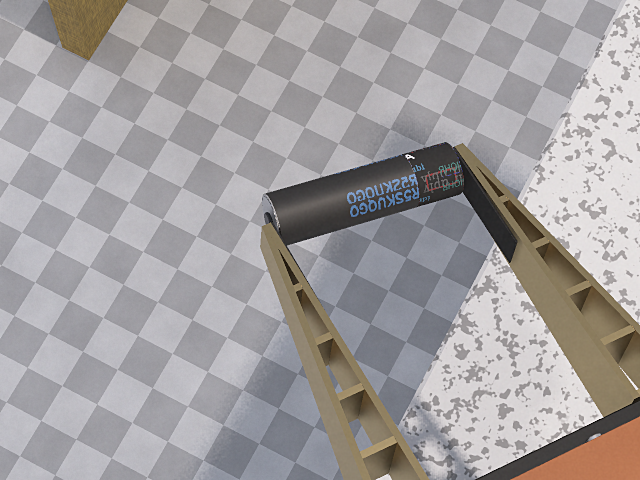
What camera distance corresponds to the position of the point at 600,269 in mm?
676

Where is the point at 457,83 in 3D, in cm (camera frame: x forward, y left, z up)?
(166.2, -13.8, 15.7)

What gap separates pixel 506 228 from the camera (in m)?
0.536

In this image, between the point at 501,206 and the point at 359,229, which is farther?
the point at 359,229

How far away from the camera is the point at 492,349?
0.664m

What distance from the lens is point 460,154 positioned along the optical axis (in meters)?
0.549

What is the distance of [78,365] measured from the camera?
1.558 metres

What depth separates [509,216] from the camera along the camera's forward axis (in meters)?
0.536

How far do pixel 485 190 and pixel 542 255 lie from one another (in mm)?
28

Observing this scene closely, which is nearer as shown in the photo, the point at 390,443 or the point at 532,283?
the point at 390,443

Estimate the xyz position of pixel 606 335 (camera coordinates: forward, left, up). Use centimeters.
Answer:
(53.1, -9.2, -3.1)

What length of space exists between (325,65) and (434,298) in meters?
0.268

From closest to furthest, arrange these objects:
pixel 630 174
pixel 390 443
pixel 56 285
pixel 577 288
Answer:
pixel 390 443 → pixel 577 288 → pixel 630 174 → pixel 56 285

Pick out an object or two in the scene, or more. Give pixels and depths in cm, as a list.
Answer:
- battery (364, 193): 53.7 cm

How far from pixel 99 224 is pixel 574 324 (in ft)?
3.702

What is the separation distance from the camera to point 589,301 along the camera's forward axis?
1.737 ft

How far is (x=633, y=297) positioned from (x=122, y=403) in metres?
0.936

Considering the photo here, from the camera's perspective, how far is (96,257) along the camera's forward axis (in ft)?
5.235
